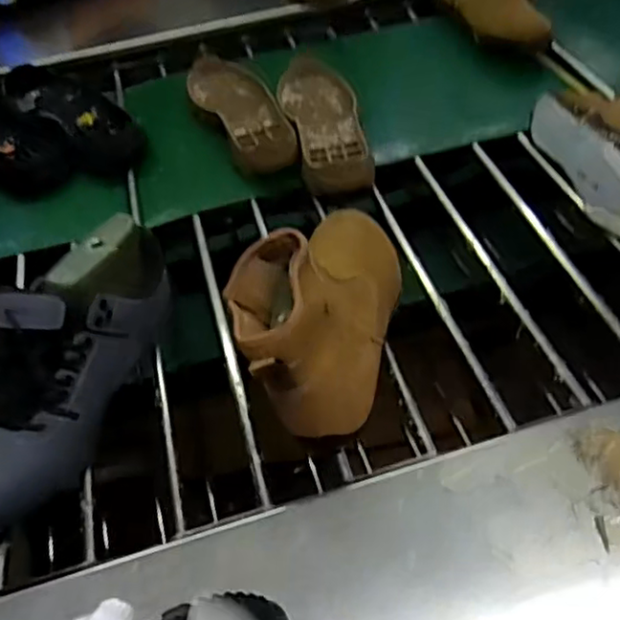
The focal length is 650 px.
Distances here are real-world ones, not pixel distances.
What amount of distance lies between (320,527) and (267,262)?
8.04 inches

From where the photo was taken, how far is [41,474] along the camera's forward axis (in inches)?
20.33

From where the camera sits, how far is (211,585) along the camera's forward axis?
0.44 meters

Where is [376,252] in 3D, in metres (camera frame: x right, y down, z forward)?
(0.062, -0.054, 0.610)

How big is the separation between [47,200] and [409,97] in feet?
1.75

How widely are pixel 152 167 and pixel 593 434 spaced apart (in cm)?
60.3

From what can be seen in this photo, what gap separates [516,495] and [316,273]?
8.72 inches

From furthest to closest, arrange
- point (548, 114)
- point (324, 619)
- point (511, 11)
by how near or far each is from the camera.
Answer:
point (511, 11), point (548, 114), point (324, 619)

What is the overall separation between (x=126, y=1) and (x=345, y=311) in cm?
107.6

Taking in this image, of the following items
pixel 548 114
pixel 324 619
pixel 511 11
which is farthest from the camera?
pixel 511 11

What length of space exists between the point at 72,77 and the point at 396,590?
0.88 metres

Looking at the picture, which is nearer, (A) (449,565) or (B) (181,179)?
(A) (449,565)

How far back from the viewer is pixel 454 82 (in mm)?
961

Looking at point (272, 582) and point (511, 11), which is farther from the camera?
point (511, 11)

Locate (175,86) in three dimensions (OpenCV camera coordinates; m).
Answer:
(-0.203, -0.338, 0.983)

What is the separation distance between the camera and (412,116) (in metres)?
0.95

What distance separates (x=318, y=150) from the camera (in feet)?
2.58

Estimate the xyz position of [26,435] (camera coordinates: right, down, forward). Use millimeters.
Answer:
(-223, 99, 510)

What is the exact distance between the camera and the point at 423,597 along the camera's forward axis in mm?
424

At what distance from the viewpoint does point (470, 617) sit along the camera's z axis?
41.5 centimetres

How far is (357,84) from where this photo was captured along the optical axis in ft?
3.29

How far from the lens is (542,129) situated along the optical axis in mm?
767
